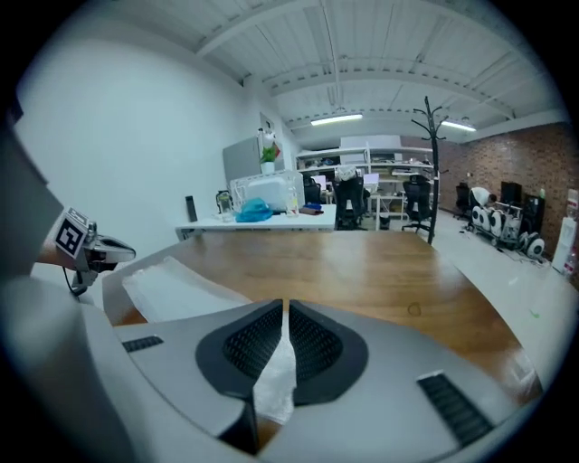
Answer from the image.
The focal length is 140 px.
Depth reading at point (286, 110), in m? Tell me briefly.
2.61 m.
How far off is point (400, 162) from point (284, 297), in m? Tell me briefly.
About 3.97 m, straight-line.
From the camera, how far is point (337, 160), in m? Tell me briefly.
3.84 m, roughly.
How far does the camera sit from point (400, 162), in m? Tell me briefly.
It's roughly 2.53 m from the lens.
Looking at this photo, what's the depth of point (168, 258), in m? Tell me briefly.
Somewhere near 0.40 m.
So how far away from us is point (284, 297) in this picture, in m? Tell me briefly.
Approximately 0.21 m.
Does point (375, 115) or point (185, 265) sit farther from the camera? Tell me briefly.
point (375, 115)
